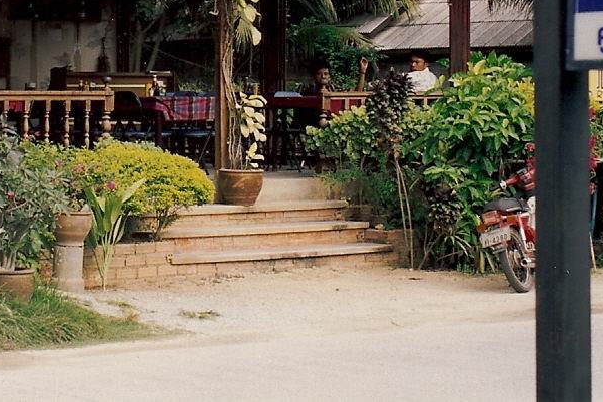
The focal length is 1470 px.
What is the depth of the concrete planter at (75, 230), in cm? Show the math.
Endpoints: (55, 228), (91, 228)
Actual size ≈ 28.8 cm
Size in pixels = 91 - 55 = 36 px
Distance from the camera = focal length × actual size / size in pixels = 1470 × 28.8 / 36 = 1176.0 cm
